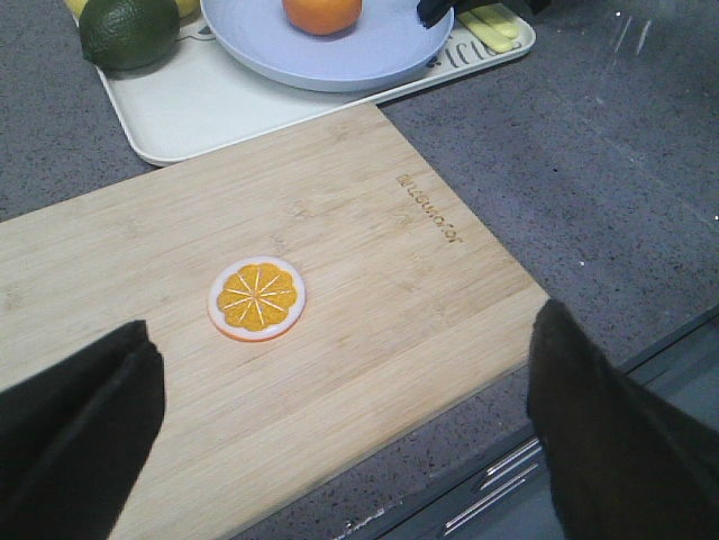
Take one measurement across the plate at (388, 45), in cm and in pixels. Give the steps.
Real size ≈ 18.9 cm
Opposite edges: (221, 46), (443, 46)
Size in pixels = 443 - 221 = 222 px
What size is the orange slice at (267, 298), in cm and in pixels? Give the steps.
Real size ≈ 5.6 cm
Opposite edges: (209, 298), (305, 298)
Size in pixels = 305 - 209 = 96 px
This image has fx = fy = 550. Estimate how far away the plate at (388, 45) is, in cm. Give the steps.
Depth = focal length * real size / size in pixels = 550 * 18.9 / 222 = 46.8 cm
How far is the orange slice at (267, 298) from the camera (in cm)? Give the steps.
Depth = focal length * real size / size in pixels = 550 * 5.6 / 96 = 32.1 cm
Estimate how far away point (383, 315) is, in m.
0.326
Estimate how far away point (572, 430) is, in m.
0.090
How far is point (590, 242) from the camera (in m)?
0.383
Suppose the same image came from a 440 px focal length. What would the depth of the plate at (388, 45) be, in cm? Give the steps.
Depth = focal length * real size / size in pixels = 440 * 18.9 / 222 = 37.5 cm
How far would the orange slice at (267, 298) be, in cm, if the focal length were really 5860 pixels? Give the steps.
Depth = focal length * real size / size in pixels = 5860 * 5.6 / 96 = 341.8 cm
